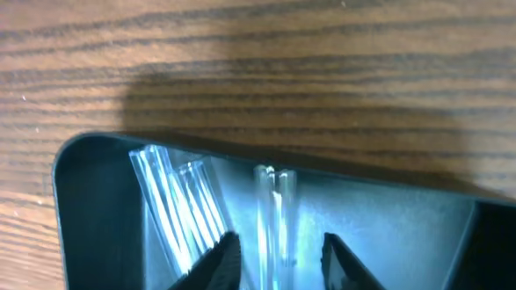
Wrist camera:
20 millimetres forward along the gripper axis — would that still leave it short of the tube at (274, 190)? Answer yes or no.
Yes.

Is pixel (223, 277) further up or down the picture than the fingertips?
Down.

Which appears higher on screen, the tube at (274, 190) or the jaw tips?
The tube at (274, 190).

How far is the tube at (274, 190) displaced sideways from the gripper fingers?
Left by 7 millimetres.

